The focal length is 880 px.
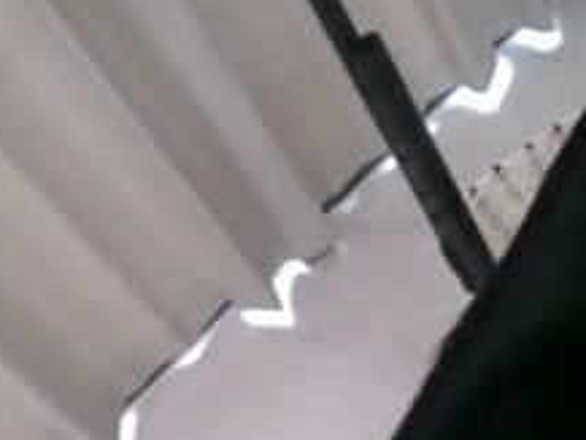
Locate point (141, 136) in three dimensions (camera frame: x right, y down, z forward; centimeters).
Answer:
(-24.3, -12.9, 138.8)

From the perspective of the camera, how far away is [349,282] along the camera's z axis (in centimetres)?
161.1

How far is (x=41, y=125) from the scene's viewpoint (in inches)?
52.43

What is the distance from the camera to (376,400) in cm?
140.7

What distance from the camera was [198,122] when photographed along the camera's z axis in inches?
57.83

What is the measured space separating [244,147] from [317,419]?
0.470m

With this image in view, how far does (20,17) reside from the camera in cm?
125.4

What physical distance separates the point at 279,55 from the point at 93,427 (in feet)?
2.389

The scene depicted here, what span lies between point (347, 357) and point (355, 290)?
15.0 centimetres

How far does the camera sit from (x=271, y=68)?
5.057 feet

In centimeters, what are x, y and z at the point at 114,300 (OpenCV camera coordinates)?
(-31.6, 14.2, 151.6)

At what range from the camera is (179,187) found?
4.770 ft

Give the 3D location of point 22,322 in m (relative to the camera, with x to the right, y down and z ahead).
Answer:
(-0.455, 0.171, 1.427)

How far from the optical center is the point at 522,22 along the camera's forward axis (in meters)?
1.834

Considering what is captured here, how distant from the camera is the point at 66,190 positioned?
54.68 inches
